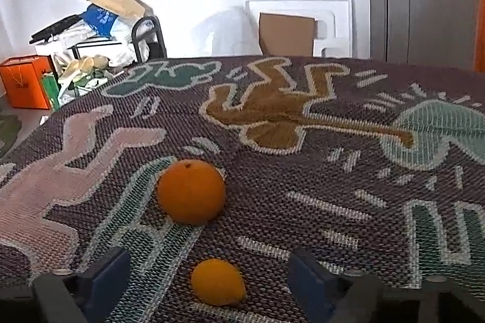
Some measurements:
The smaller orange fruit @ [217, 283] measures 0.025 metres across.
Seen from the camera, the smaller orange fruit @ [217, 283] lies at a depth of 0.178 metres.
